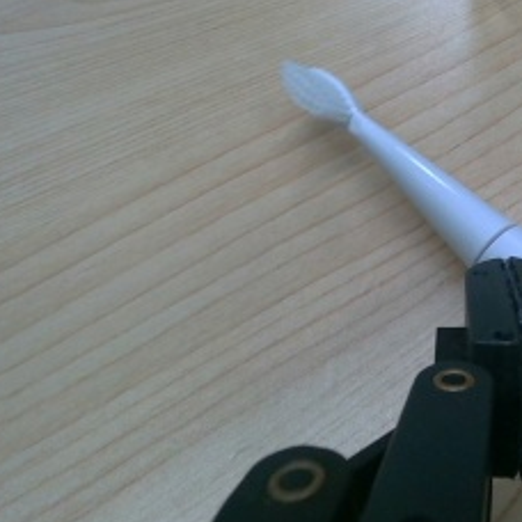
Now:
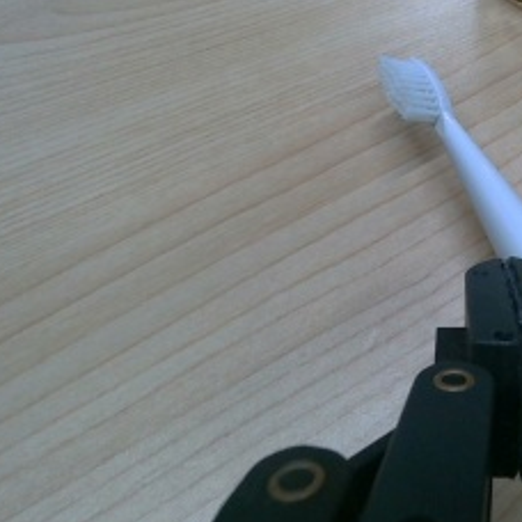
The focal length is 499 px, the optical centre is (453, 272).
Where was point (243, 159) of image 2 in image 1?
[248, 124]
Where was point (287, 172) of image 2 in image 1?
[288, 135]
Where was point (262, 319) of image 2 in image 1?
[263, 266]
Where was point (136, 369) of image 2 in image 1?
[147, 313]
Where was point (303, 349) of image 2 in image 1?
[302, 292]
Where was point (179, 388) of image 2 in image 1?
[186, 329]
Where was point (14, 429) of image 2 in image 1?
[37, 367]
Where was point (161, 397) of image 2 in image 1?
[169, 337]
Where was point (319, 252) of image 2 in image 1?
[318, 206]
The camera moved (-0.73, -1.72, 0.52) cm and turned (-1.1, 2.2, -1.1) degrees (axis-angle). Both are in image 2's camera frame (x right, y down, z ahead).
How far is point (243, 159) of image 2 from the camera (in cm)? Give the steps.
Match in image 1: (248, 124)
Lens distortion: small
Without the rotation = (248, 124) rotated by (1.1, -2.2, 1.1) degrees = (227, 107)
Shift in y = 107 - 159 = -52 px
Pixels from centre = 107 - 272 = -165 px
Depth = (focal length · move down - pixels from centre · move ahead) / shift = (499 · (-1.72) - (-165) · 0.52) / (-52) = (-858.28 - (-85.8)) / (-52) = -772.48 / (-52) = 14.9 cm
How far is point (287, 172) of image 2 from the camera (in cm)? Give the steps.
Match in image 1: (288, 135)
Lens distortion: small
Without the rotation = (288, 135) rotated by (1.1, -2.2, 1.1) degrees = (268, 119)
Shift in y = 119 - 172 = -53 px
Pixels from centre = 119 - 272 = -153 px
Depth = (focal length · move down - pixels from centre · move ahead) / shift = (499 · (-1.72) - (-153) · 0.52) / (-53) = (-858.28 - (-79.56)) / (-53) = -778.72 / (-53) = 14.7 cm
